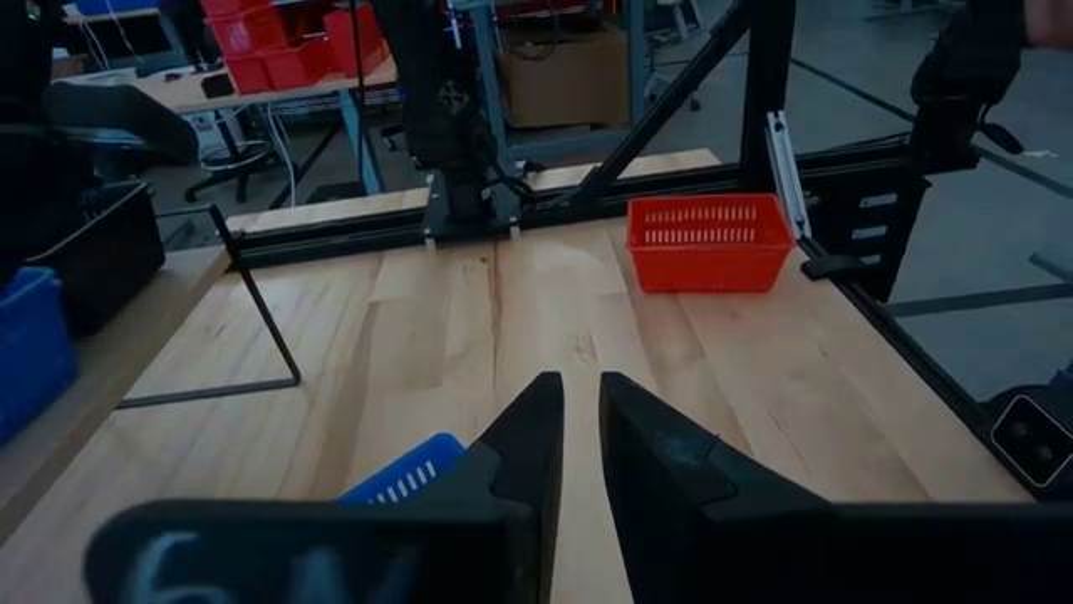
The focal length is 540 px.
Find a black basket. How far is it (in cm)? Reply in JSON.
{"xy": [106, 260], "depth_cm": 33.8}
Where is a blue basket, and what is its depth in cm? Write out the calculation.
Position in the image: (39, 359)
Edge pixels: (38, 269), (38, 415)
Apparent size = 415 - 269 = 146 px
True size ≈ 7.6 cm
Depth = focal length × true size / apparent size = 540 × 7.6 / 146 = 28.1 cm
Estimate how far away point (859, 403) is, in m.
0.410
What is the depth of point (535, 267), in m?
0.625
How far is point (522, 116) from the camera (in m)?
2.373
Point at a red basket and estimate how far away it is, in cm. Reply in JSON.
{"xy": [731, 257], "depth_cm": 51.4}
